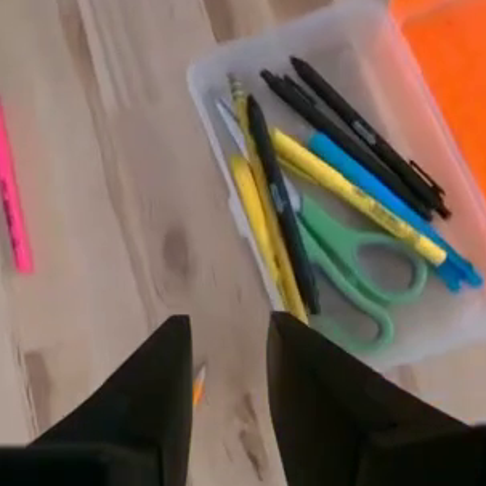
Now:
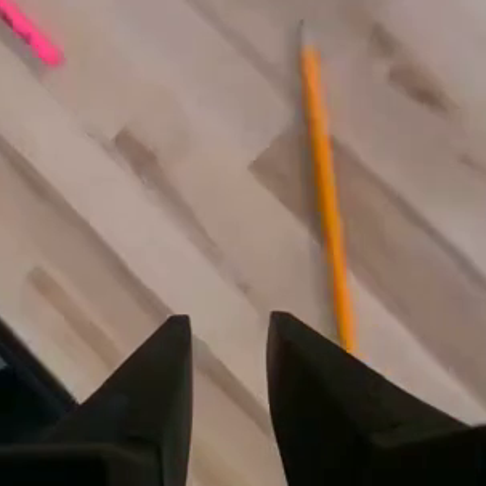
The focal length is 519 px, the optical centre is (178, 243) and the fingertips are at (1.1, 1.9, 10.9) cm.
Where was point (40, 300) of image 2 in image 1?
out of view
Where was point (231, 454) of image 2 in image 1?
out of view
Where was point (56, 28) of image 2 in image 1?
[40, 246]
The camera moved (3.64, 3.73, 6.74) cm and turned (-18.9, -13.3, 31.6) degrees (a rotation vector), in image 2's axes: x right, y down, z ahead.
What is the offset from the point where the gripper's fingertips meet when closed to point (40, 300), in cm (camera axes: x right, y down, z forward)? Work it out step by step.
Same point in image 1: out of view, so can't triangulate
Estimated depth ≈ 32.4 cm
Right of the camera = (x - centre x) * depth / focal length = (40 - 178) * 32.4 / 519 = -8.6 cm
Down from the camera = (y - centre y) * depth / focal length = (300 - 243) * 32.4 / 519 = 3.6 cm
From the fingertips = (right, down, depth) - fingertips = (-8.6, 3.6, 32.4) - (1.1, 1.9, 10.9) = (-9.7, 1.7, 21.5) cm
Between the fingers? no
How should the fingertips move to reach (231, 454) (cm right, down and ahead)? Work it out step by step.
Same point in image 1: out of view, so can't triangulate
Estimated depth ≈ 30.4 cm
Right of the camera = (x - centre x) * depth / focal length = (231 - 178) * 30.4 / 519 = 3.1 cm
Down from the camera = (y - centre y) * depth / focal length = (454 - 243) * 30.4 / 519 = 12.4 cm
From the fingertips = (right, down, depth) - fingertips = (3.1, 12.4, 30.4) - (1.1, 1.9, 10.9) = (2.0, 10.5, 19.5) cm
Between the fingers? no
